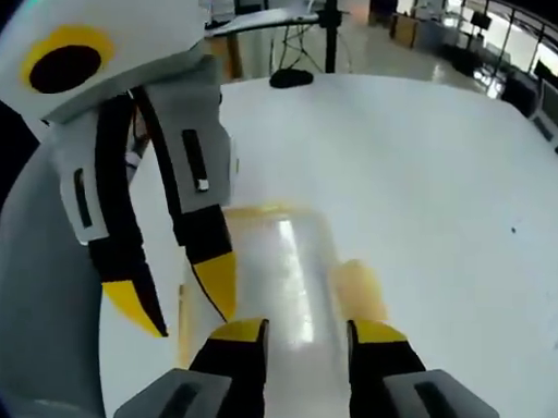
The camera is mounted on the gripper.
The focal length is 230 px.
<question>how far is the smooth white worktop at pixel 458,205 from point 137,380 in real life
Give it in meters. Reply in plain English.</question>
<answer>distance from point 137,380 to the smooth white worktop at pixel 458,205 is roughly 0.443 m</answer>
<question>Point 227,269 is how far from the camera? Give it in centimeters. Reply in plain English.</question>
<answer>The estimated depth of point 227,269 from the camera is 10.6 cm.</answer>
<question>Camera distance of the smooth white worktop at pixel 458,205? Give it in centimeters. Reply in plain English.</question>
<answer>Looking through the camera, the smooth white worktop at pixel 458,205 is about 24.2 cm away.</answer>
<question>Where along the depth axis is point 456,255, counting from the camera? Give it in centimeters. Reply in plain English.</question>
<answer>Looking through the camera, point 456,255 is about 20.3 cm away.</answer>
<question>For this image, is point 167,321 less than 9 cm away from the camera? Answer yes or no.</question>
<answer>no</answer>
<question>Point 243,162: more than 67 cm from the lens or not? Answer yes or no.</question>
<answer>no</answer>
